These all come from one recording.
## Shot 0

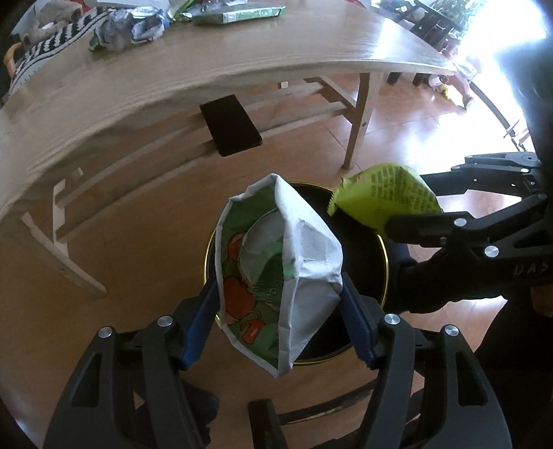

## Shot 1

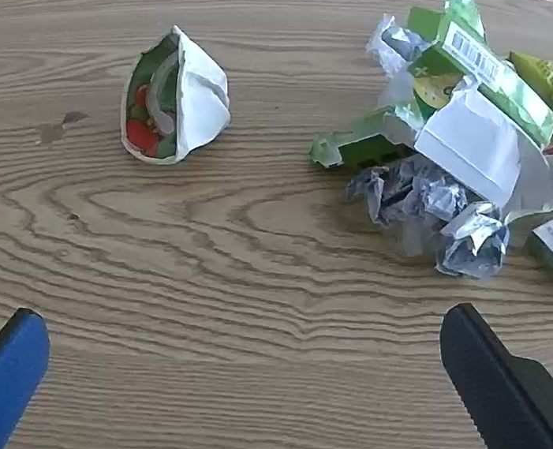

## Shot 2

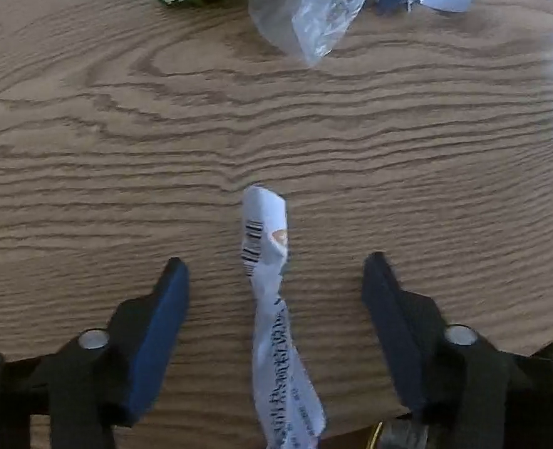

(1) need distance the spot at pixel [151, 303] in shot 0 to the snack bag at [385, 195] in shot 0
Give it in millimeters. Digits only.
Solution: 536
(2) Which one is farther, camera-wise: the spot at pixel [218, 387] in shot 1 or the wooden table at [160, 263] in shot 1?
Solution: wooden table at [160, 263] in shot 1
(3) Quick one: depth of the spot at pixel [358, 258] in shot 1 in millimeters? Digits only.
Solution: 265
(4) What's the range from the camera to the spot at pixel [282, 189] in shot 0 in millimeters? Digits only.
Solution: 85
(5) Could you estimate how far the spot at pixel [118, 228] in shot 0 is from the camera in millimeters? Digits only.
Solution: 495
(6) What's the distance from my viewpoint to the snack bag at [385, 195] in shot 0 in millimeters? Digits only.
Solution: 115
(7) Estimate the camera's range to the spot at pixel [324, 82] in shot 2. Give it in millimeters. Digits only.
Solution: 162
